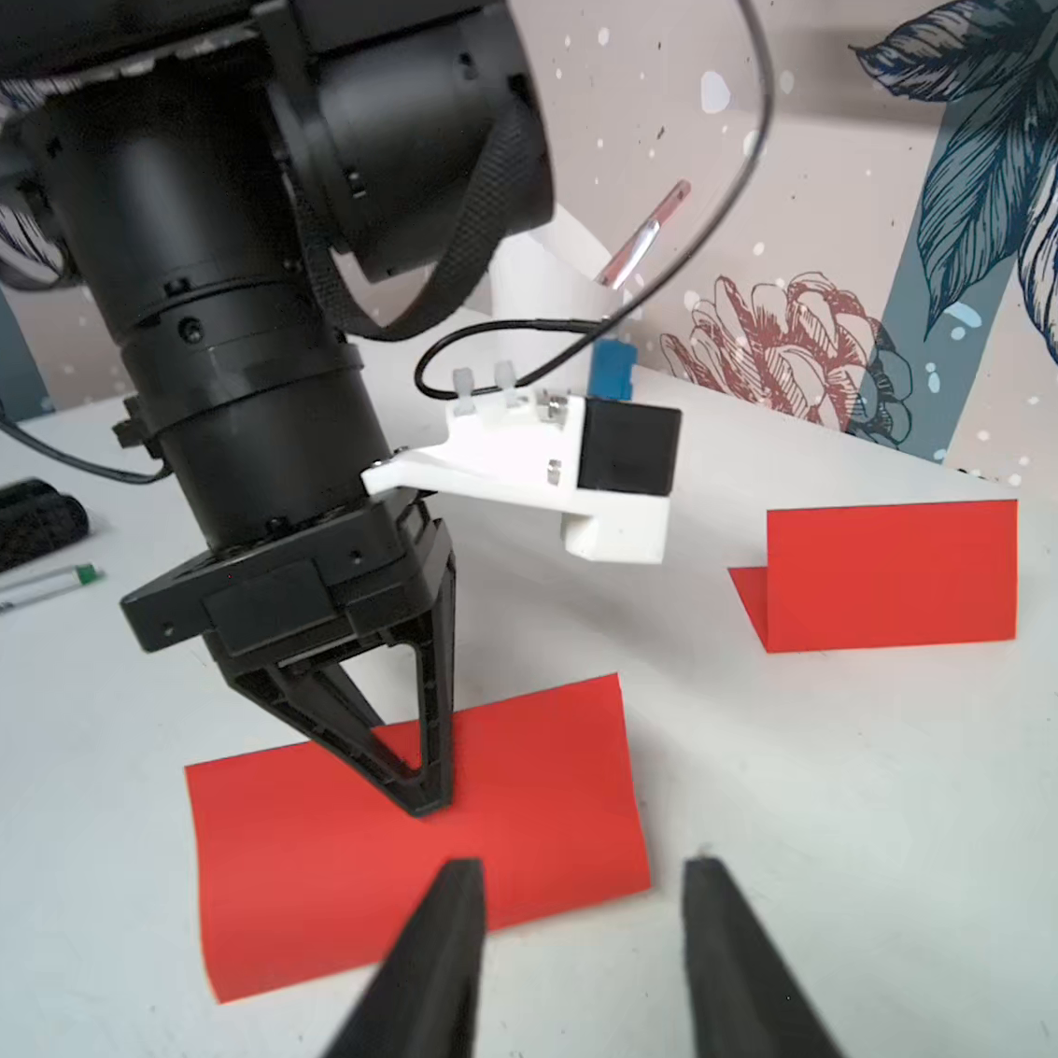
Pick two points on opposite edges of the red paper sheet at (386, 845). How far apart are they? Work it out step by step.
True size ≈ 13.7 cm
Edge pixels: (198, 886), (634, 792)
Apparent size = √((634 - 198)² + (886 - 792)²) = 446 px
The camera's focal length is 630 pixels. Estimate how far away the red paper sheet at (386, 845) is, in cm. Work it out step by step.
Distance from the camera = focal length × true size / apparent size = 630 × 13.7 / 446 = 19.4 cm
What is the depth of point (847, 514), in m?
0.333
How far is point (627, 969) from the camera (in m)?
0.216
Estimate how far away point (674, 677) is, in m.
0.325
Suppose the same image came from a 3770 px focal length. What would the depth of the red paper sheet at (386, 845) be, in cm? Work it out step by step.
Distance from the camera = focal length × true size / apparent size = 3770 × 13.7 / 446 = 115.8 cm
